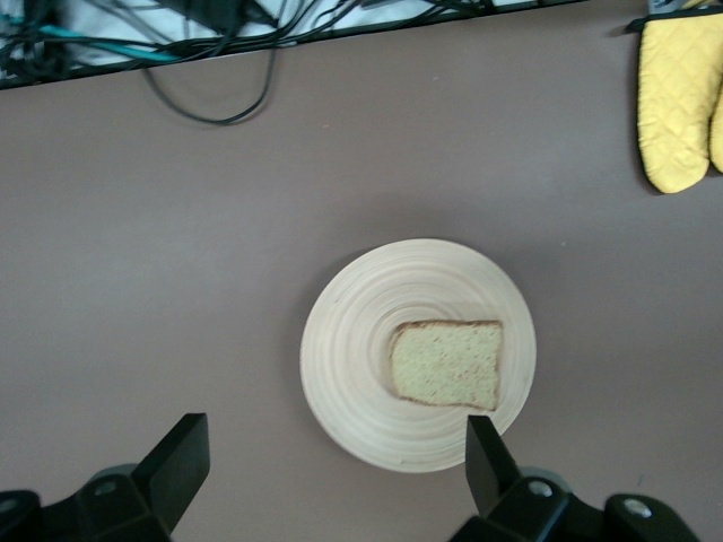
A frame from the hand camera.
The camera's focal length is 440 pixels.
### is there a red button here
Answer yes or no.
No

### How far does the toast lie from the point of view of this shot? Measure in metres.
0.565 m

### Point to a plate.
(362, 374)

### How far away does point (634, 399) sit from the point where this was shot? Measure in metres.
0.633 m

